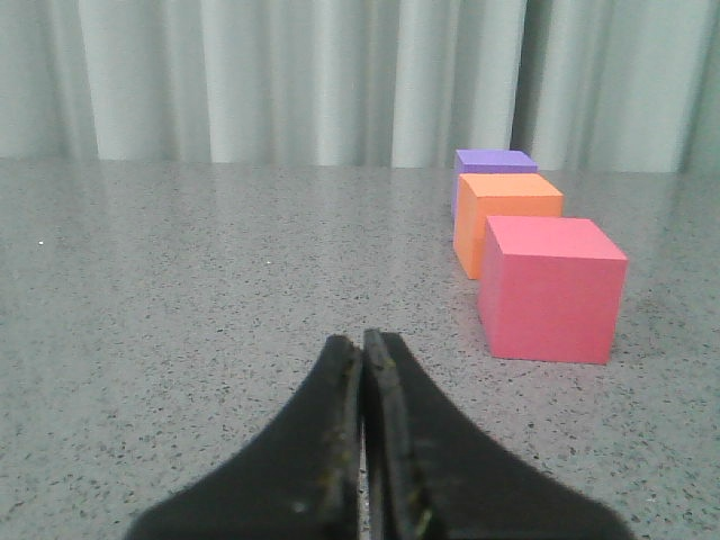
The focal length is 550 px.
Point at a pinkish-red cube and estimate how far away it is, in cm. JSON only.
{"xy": [554, 270], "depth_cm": 27.6}
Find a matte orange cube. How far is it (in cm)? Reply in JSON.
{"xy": [525, 194], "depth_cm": 37.1}
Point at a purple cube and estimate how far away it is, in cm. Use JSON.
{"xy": [486, 162], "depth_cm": 46.7}
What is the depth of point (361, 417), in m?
0.11
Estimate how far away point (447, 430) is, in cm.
7.9
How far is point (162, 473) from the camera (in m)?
0.22
